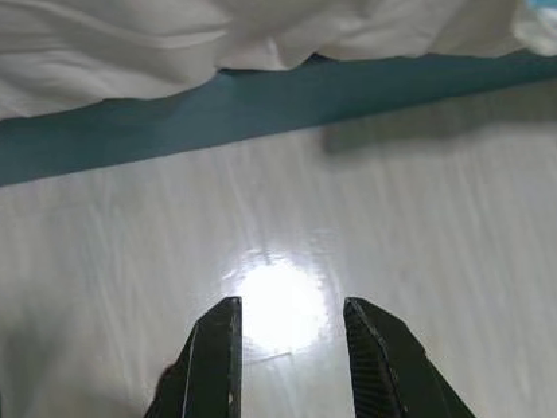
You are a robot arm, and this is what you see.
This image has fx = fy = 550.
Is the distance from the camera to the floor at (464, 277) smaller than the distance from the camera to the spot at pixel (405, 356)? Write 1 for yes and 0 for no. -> 0
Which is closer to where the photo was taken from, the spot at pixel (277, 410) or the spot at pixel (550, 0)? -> Of the spot at pixel (277, 410) and the spot at pixel (550, 0), the camera is closer to the spot at pixel (550, 0).
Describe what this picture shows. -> A black two-fingered gripper is over a pale, shiny surface with a bright light reflection, and there is a dark teal strip and wrinkled off-white fabric along the top.
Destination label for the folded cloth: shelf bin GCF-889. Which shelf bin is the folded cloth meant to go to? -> GCF-889
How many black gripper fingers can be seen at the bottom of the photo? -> Two
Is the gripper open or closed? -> Open
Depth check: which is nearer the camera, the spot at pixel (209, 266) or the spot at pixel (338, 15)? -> Looking at the spot at pixel (209, 266) and the spot at pixel (338, 15), what sits nearer the lens is the spot at pixel (338, 15).
